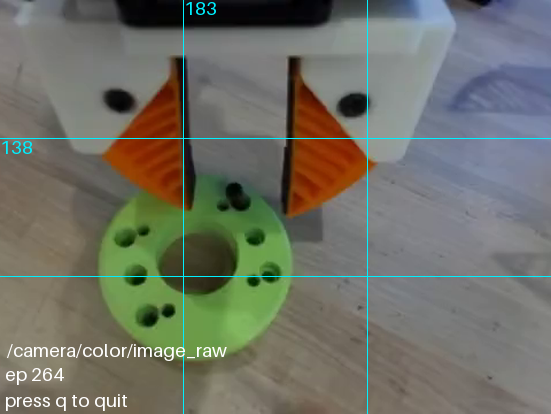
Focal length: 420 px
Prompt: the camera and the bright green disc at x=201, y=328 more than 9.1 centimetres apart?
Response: Yes.

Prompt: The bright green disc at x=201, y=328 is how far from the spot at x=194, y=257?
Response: 4.1 centimetres.

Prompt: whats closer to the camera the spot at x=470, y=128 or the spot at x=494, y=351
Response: The spot at x=494, y=351.

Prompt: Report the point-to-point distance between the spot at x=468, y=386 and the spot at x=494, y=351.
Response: 2.3 centimetres.

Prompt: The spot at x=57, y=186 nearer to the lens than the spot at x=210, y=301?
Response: No.

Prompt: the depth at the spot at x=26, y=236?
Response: 20.7 centimetres.

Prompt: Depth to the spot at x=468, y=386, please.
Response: 20.4 centimetres.

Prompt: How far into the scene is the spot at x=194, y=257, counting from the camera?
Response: 21.1 centimetres.

